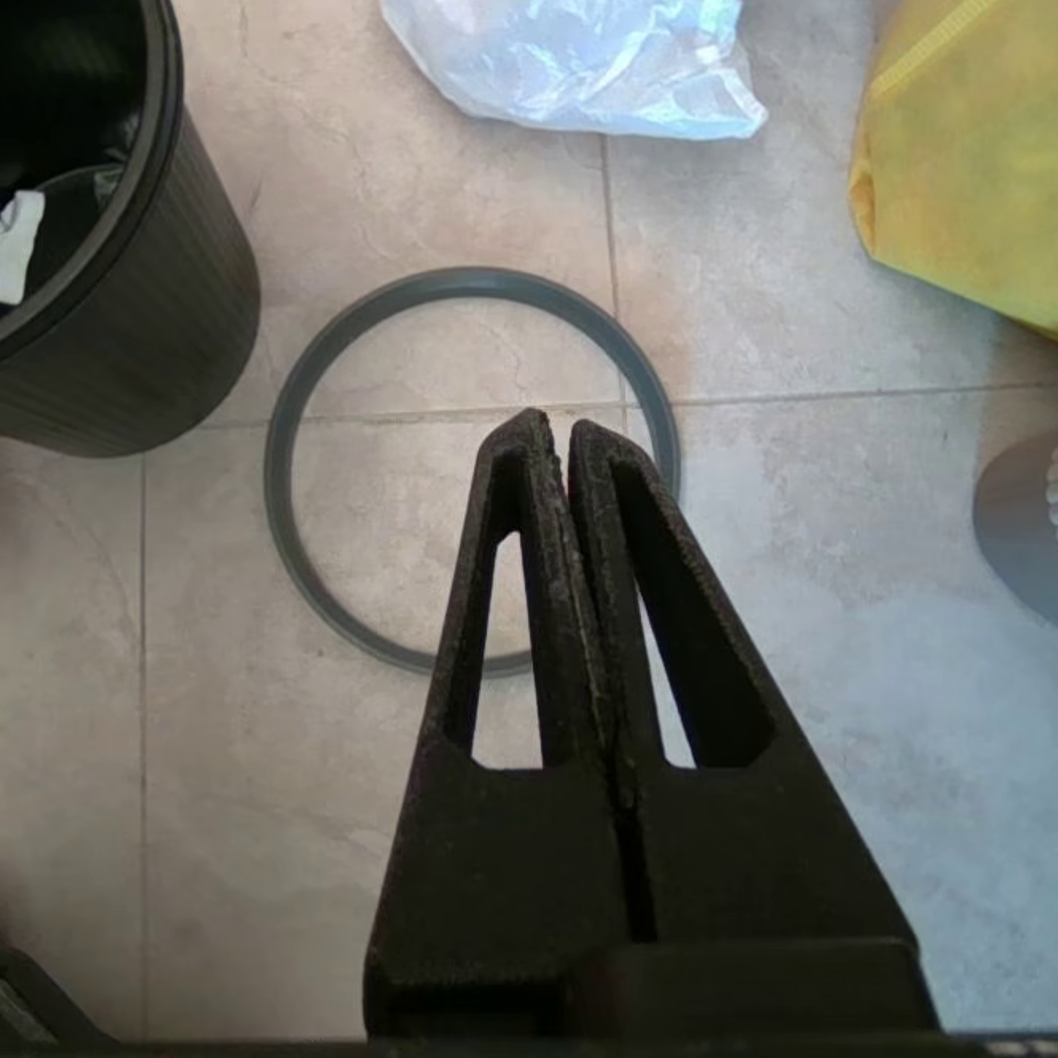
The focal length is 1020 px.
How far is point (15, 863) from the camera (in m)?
0.609
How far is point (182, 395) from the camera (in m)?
0.582
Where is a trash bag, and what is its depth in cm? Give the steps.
Position in the image: (560, 13)
Edges: (392, 27), (735, 27)
Span in pixels = 735 − 392 = 343 px
True span ≈ 20.8 cm
Depth = focal length × true span / span in pixels = 1020 × 20.8 / 343 = 61.9 cm
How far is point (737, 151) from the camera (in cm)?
65.5
